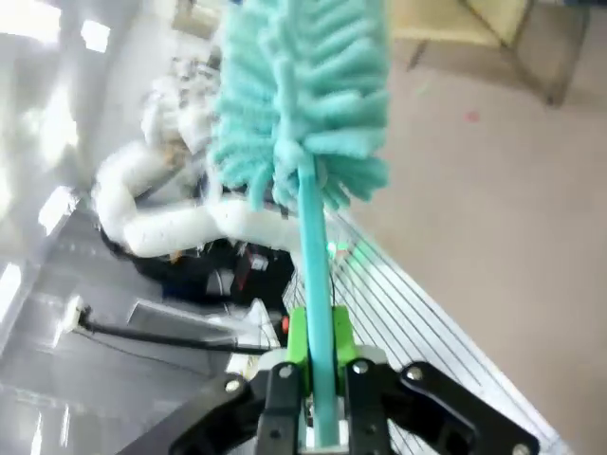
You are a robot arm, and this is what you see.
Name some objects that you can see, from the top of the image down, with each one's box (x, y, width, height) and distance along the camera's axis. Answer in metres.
1. yellow chair: [387, 0, 202, 104], 0.326 m
2. metal wire rack: [285, 215, 286, 240], 0.828 m

